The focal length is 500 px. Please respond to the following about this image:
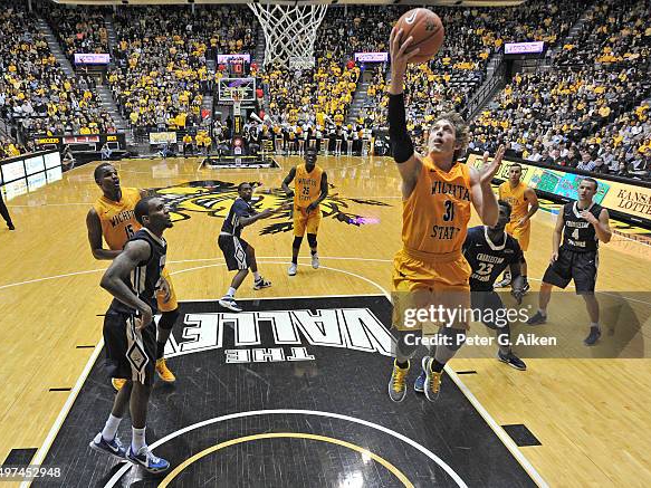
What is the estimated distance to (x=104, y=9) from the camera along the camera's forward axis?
32.8 m

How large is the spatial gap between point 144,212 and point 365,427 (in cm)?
236

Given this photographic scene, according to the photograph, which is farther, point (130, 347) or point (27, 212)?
point (27, 212)

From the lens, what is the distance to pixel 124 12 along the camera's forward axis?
1285 inches

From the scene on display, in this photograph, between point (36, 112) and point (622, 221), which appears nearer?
point (622, 221)

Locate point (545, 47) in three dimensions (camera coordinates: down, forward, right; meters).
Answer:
(-11.30, 28.73, 12.65)

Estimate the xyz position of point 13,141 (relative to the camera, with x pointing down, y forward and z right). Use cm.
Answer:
(-421, 2065, -1277)

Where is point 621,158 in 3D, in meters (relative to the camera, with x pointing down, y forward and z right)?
(-2.55, 14.81, 8.79)

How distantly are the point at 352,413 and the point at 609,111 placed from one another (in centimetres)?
1897

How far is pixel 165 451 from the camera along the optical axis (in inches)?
145

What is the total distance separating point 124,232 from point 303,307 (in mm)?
2505

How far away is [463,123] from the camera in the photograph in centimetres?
333

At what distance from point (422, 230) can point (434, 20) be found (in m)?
1.28

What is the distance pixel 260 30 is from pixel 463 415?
3313cm

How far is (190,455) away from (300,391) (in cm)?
116

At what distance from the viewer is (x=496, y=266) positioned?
467 centimetres

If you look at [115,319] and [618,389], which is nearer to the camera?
[115,319]

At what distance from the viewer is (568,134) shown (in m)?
18.7

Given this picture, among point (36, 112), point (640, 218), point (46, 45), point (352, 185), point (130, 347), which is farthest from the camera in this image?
point (46, 45)

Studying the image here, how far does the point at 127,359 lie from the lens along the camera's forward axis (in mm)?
3319

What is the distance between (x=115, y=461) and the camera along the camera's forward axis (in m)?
3.59

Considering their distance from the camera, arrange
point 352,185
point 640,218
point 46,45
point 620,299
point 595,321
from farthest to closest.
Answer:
point 46,45, point 352,185, point 640,218, point 620,299, point 595,321

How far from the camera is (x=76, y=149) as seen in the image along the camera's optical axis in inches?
887
